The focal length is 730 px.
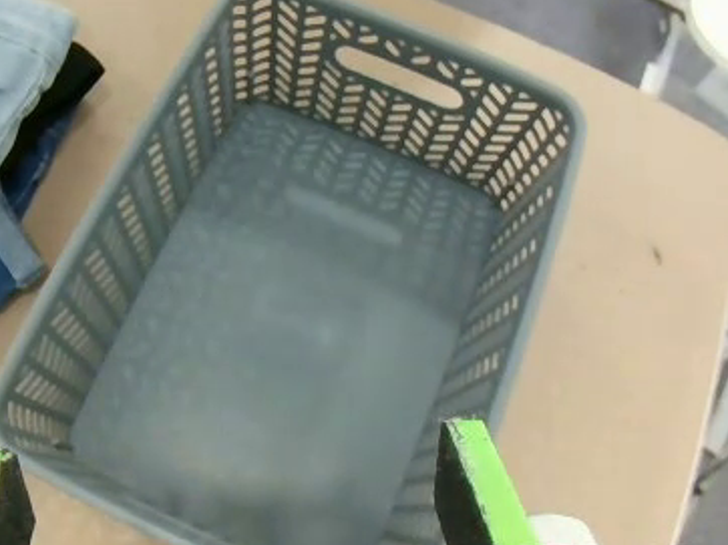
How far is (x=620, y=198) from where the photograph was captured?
538 millimetres

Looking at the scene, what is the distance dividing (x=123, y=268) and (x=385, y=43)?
0.666 feet

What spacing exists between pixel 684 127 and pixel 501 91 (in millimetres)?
250

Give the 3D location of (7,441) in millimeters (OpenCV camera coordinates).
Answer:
(-156, 76, 290)

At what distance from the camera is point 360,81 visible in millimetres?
455

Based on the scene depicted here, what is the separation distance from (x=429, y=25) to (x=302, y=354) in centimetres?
28.7

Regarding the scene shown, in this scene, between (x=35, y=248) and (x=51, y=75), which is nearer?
(x=51, y=75)

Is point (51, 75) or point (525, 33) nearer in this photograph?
point (51, 75)

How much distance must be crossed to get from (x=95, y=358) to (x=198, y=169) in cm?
14.1

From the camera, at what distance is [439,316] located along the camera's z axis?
47.7 centimetres

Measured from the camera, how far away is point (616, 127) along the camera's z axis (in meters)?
0.560

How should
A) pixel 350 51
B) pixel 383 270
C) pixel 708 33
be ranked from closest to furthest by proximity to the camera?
pixel 383 270 < pixel 350 51 < pixel 708 33

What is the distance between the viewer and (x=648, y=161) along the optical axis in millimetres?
554

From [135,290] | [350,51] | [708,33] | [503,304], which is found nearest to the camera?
[503,304]

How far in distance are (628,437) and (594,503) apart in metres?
0.053

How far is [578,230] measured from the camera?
522mm

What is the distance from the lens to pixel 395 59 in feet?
1.396

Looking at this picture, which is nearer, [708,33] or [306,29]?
[306,29]

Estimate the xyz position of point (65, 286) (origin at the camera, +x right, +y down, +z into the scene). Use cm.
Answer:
(-14.3, 0.7, 32.9)

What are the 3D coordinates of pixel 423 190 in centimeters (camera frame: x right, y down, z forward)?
(4.2, -5.7, 50.7)

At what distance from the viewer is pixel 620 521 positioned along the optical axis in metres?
0.455

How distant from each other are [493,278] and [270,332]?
0.144 metres

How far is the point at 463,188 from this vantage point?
512mm
